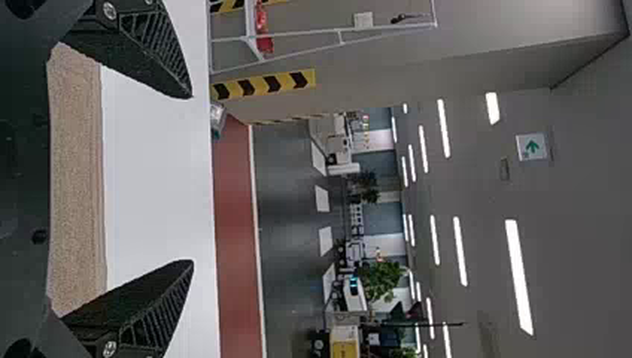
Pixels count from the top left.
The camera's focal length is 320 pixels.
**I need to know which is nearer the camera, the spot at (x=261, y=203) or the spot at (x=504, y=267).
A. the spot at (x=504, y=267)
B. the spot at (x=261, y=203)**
B.

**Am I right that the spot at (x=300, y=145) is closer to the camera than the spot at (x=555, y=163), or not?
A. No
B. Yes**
A.

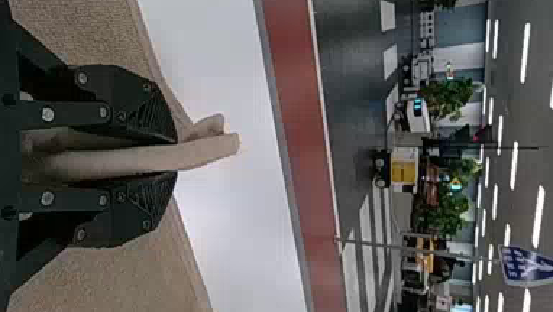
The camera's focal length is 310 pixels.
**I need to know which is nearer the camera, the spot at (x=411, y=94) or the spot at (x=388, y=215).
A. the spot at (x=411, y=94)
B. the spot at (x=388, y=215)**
B.

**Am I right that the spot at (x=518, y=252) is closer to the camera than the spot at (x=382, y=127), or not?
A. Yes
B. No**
A.

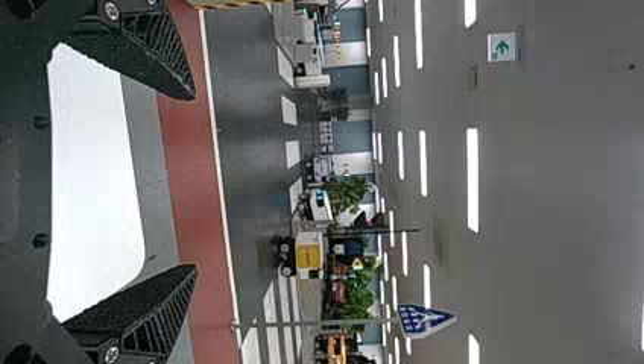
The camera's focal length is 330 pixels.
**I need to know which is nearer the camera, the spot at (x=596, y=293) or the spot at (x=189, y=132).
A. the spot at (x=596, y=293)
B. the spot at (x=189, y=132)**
A.

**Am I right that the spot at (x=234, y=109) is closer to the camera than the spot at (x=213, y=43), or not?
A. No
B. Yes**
A.

